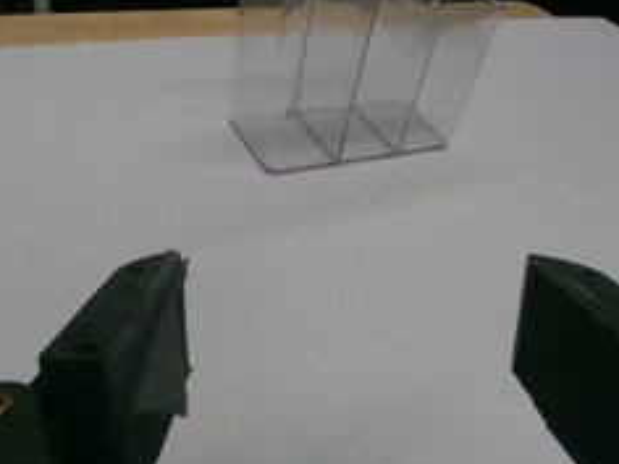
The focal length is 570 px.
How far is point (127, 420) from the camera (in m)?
0.075
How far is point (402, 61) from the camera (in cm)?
28.7
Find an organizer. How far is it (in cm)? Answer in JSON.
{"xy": [368, 24], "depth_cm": 26.3}
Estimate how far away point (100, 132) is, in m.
0.307
